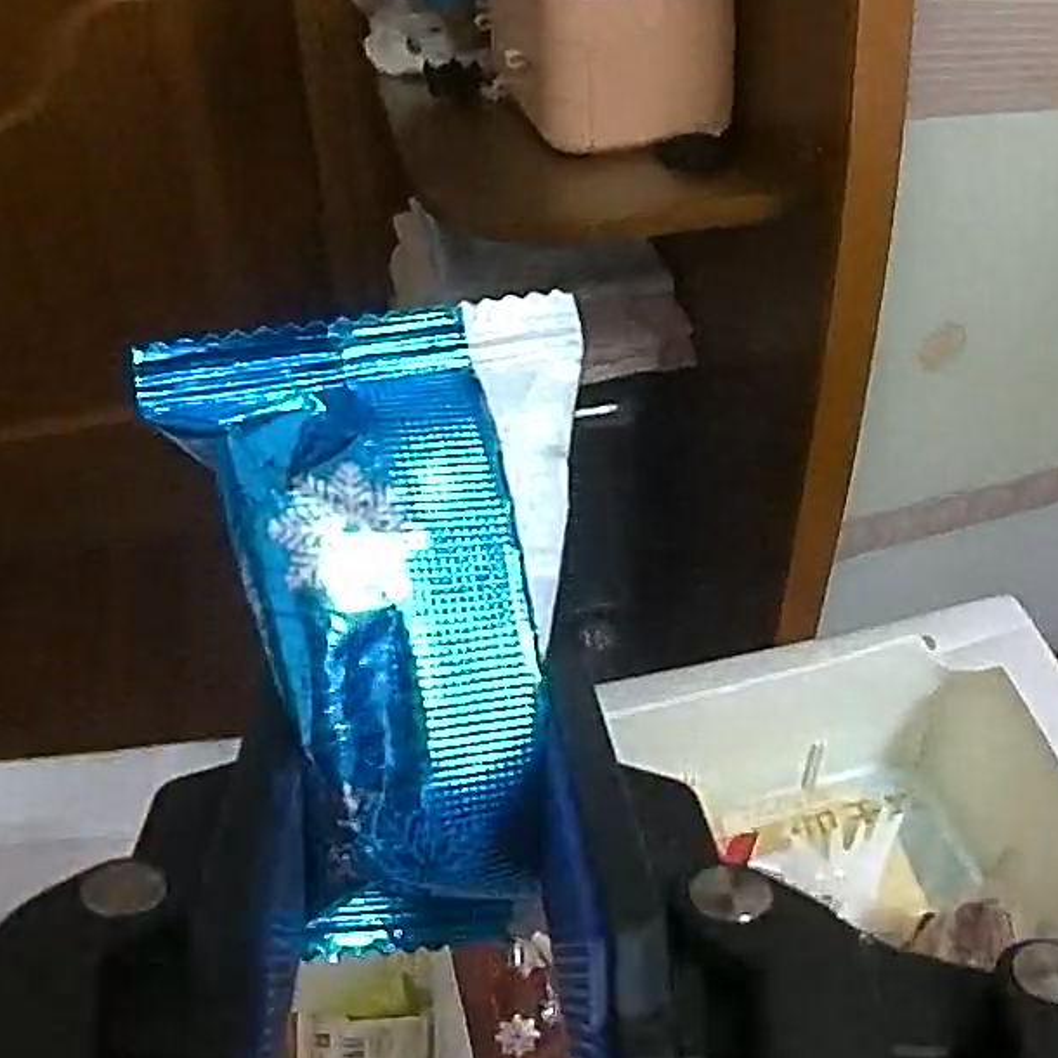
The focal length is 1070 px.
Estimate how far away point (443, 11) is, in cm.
113.3
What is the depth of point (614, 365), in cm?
110.0
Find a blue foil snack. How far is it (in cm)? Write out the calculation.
Location: (359, 446)
Edges: (351, 319), (431, 944)
Size in the image = sqrt((431 - 351)^2 + (944 - 319)^2) = 630 px
True size ≈ 6.6 cm
Depth = focal length * true size / size in the image = 1070 * 6.6 / 630 = 11.2 cm
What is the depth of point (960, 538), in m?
1.03
